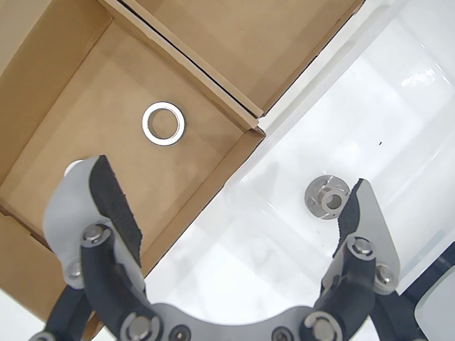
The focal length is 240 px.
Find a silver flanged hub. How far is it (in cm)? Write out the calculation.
Pixel: (325, 198)
Edges: (315, 215), (336, 177)
Apparent span = sqrt((336 - 315)^2 + (215 - 177)^2) = 43 px
Actual span: about 5.4 cm
Depth = focal length * actual span / apparent span = 240 * 5.4 / 43 = 30.1 cm
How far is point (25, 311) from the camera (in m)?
0.333
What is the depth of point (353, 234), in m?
0.092
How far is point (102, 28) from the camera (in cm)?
27.1
